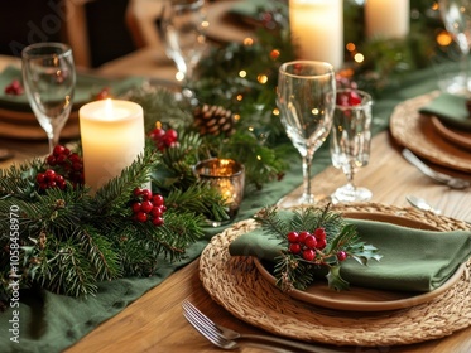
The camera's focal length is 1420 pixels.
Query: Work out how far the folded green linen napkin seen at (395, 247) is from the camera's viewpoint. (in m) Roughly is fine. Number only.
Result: 1.7
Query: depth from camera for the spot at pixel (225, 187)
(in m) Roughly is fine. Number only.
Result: 1.8
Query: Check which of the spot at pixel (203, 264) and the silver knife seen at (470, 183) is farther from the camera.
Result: silver knife seen at (470, 183)
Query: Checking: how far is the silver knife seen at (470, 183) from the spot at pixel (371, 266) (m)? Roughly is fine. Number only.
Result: 0.4
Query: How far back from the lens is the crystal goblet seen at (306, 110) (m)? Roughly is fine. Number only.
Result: 1.8
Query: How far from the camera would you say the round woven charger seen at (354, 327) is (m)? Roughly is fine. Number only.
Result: 1.5
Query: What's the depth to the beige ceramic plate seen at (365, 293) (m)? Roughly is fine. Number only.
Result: 1.6
